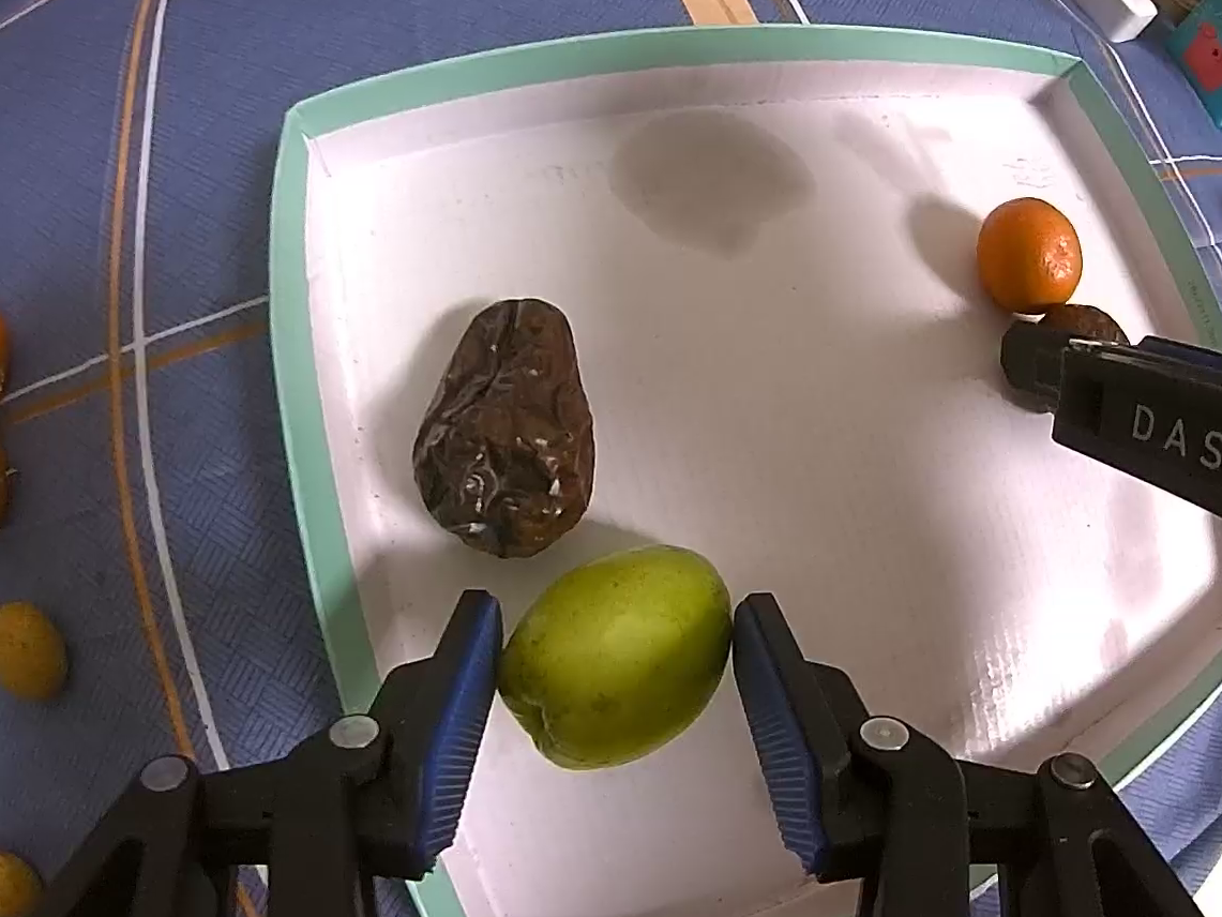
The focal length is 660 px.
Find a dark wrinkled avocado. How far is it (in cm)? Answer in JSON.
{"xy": [508, 430], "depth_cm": 12.1}
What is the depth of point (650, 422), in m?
0.156
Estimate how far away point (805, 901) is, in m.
0.129
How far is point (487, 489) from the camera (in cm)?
12.0
